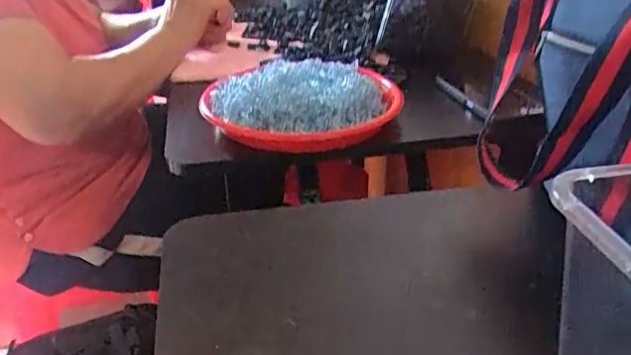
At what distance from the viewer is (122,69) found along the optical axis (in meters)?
0.825

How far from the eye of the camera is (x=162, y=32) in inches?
33.41

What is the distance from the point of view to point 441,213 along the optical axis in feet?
1.635

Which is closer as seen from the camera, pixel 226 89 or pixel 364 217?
pixel 364 217

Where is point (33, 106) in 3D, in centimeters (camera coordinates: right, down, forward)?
(-33.8, -8.5, 67.7)

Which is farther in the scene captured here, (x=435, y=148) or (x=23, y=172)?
(x=23, y=172)

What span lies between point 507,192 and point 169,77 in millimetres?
578

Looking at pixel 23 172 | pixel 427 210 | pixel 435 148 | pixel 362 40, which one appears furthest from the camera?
pixel 362 40

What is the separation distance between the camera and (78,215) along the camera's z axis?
0.821 meters

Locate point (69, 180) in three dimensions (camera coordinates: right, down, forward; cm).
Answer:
(-35.1, 0.5, 80.9)

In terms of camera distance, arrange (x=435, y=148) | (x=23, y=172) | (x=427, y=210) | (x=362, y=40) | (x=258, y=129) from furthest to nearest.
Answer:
(x=362, y=40)
(x=23, y=172)
(x=435, y=148)
(x=258, y=129)
(x=427, y=210)

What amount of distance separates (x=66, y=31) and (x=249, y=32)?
0.356 m

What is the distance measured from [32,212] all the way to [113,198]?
111mm

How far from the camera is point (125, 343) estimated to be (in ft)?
2.319

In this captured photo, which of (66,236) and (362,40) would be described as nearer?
(66,236)

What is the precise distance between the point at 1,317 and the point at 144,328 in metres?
0.411

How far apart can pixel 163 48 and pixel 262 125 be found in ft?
0.989

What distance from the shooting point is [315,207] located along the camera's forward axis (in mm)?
524

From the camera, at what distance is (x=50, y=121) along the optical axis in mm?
680

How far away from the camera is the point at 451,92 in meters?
0.783

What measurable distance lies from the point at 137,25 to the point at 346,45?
0.382 meters

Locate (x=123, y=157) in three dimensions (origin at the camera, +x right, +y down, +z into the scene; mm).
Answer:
(-282, -30, 831)

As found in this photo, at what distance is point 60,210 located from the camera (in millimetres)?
813
